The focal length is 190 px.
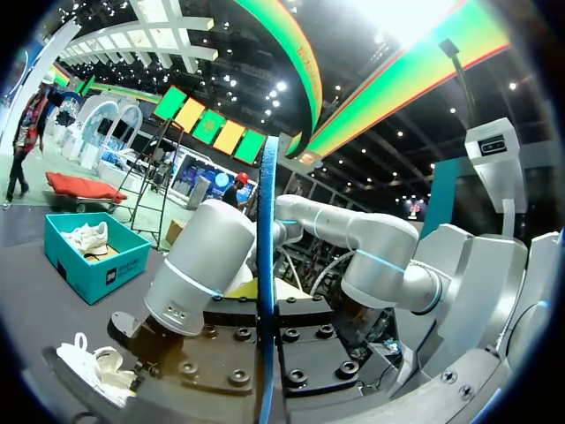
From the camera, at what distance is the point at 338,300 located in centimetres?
251.9

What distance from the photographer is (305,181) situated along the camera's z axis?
91.89 inches

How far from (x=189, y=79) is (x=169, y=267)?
7324mm

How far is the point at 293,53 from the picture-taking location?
9.210 ft

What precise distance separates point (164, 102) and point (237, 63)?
312.5cm

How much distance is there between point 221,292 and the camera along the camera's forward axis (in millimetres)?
213

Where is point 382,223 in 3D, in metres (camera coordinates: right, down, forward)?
(0.199, 0.022, 0.309)

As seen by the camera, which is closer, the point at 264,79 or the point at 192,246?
the point at 192,246

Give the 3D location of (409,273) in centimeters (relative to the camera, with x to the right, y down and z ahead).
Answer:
(28.2, 13.2, 30.7)

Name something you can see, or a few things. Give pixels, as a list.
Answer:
- insole (266, 266)

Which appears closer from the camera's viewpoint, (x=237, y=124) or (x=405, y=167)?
(x=405, y=167)

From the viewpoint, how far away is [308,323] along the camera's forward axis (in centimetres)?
7.2

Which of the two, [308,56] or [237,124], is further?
[237,124]

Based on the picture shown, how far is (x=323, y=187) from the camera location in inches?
93.97

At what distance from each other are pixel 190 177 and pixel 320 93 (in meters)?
5.35

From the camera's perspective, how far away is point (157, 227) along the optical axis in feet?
10.81

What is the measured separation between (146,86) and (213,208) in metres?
8.90

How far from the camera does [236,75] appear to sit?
4.52 m
